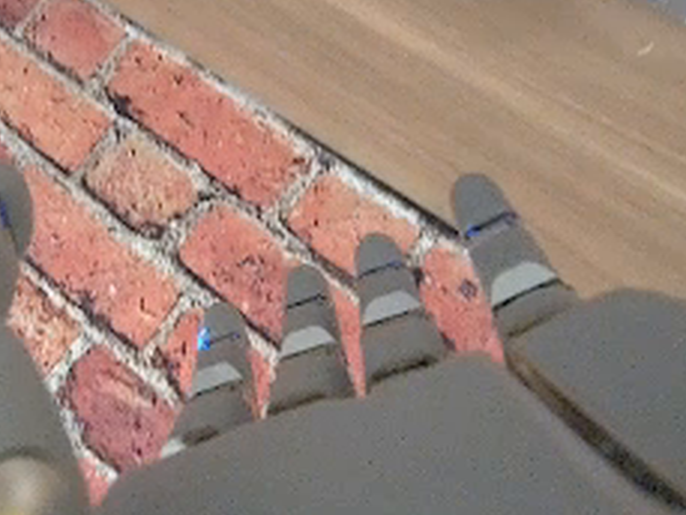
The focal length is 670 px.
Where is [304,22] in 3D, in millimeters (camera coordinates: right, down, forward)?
(-26, -127, 394)

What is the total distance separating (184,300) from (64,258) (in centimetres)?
10.5

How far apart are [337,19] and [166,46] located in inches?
9.40

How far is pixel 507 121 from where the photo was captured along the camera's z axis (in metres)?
0.362

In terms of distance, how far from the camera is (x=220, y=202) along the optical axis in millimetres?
512

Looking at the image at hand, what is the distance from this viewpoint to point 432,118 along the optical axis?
0.401 m

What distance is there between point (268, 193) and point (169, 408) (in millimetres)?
168

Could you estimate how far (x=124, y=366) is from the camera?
0.478 m

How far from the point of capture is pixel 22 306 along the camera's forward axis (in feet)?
1.599

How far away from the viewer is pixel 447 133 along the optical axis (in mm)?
404

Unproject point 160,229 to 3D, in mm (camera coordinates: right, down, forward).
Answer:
(-145, -21, 506)

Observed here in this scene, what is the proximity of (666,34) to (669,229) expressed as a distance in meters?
0.120

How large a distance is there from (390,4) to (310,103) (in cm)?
15.0

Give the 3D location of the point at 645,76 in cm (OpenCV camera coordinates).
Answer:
(11.2, -6.5, 28.8)

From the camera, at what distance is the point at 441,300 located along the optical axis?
496 mm

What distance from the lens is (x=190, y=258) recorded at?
49.9cm

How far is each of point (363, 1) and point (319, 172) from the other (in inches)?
7.35

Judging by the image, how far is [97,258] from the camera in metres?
0.499
